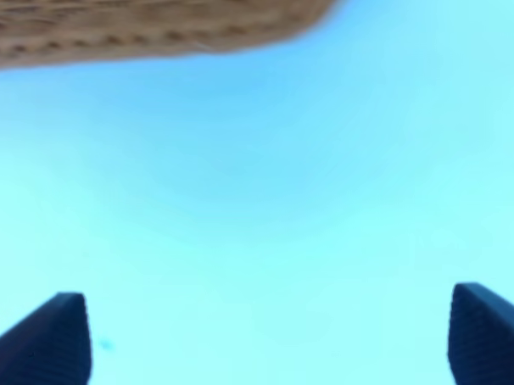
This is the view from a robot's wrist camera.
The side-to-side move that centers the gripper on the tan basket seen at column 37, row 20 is 11.8 cm left.
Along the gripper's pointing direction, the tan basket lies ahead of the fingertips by 19.1 cm.
